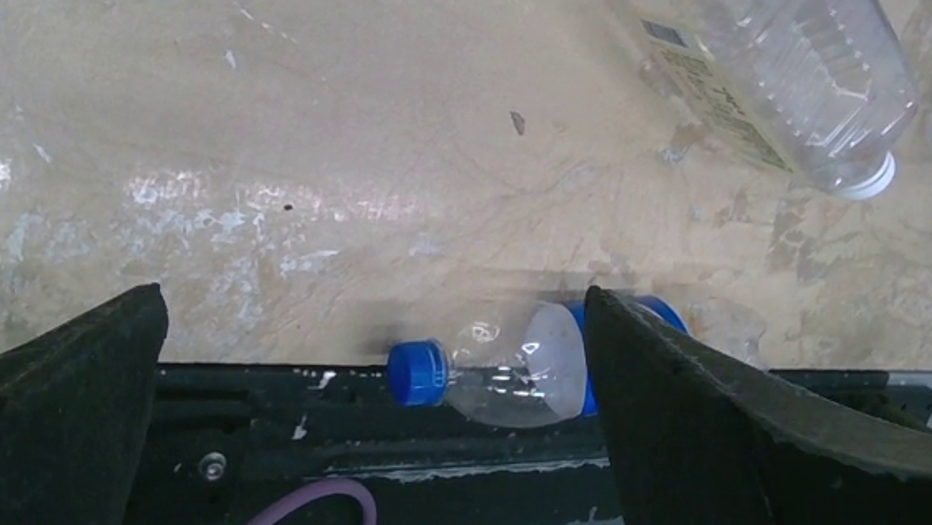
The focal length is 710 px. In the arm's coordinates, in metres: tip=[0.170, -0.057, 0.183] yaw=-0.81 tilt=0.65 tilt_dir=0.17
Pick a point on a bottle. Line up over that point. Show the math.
Bottle: pixel (762, 23)
Spot straight below the gripper: (227, 122)
Gap right in the picture ≈ 0.215 m
Gap up in the picture ≈ 0.042 m
Picture right, in the arm's axes = (cos(yaw), sin(yaw)) = (cos(-0.81), sin(-0.81)) = (0.689, -0.724)
Picture up, in the arm's axes = (-sin(yaw), cos(yaw)) = (0.724, 0.689)
Move = gap right × picture right + gap up × picture up = 0.215 × (0.689, -0.724) + 0.042 × (0.724, 0.689) = (0.179, -0.127) m
Target = tip + move = (0.170, -0.057) + (0.179, -0.127) = (0.349, -0.184) m
Length of the move = √(0.179² + (-0.127)²) = 0.219 m
Lined up already (within 0.02 m)? 0.219 ≥ 0.02, so no
